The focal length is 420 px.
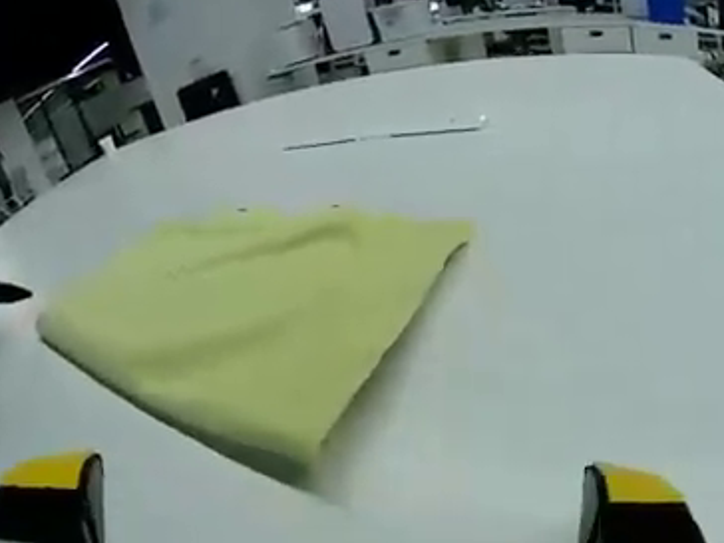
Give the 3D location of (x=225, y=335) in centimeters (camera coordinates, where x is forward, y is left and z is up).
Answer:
(25.9, 8.7, -4.1)

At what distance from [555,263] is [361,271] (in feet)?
0.418

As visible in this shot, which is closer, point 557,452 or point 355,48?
point 557,452

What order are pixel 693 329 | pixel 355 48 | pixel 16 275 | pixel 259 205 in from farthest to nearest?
pixel 355 48
pixel 16 275
pixel 259 205
pixel 693 329

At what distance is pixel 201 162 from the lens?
2.398 ft

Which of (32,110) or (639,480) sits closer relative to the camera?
(639,480)

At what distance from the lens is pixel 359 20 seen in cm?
217.1

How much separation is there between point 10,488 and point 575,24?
2456 millimetres

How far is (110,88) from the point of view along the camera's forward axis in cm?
455.3

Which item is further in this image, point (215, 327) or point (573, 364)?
point (215, 327)

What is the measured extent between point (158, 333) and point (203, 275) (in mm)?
73

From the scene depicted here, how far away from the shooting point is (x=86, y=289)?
1.226 ft

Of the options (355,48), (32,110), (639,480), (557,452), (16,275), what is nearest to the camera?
(639,480)

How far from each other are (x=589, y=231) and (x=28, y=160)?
20.570 ft

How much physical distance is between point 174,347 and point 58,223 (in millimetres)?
729

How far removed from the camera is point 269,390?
20.9 centimetres

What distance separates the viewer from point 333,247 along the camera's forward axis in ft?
1.055

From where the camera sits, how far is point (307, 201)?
0.418 metres

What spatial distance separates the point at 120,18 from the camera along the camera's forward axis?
2614mm

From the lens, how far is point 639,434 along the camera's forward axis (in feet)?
0.443

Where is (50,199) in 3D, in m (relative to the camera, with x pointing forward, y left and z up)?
(1.096, 1.021, 0.237)

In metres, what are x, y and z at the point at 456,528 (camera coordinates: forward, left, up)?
(0.130, -0.036, -0.093)

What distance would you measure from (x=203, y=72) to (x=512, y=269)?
3.036 m
